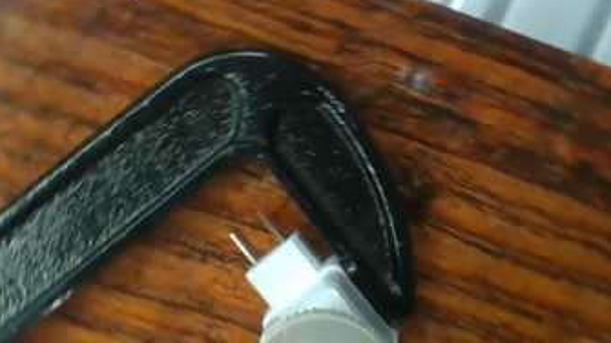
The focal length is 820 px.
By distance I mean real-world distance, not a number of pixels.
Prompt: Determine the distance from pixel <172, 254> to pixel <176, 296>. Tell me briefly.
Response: Around 19 millimetres.

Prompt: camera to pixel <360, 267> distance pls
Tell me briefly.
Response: That's 334 millimetres.

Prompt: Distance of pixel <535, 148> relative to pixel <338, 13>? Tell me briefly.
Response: Around 99 millimetres.

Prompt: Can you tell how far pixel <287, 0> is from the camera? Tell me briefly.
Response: Around 341 millimetres.

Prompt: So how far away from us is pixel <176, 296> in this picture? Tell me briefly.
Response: It's 363 millimetres away.

